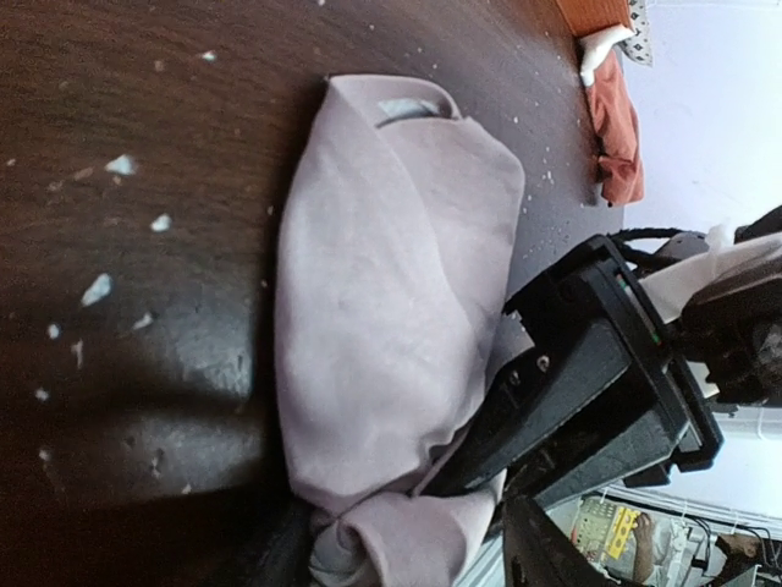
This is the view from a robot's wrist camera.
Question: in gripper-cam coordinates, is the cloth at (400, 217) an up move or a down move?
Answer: up

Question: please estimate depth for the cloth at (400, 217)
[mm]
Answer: 94

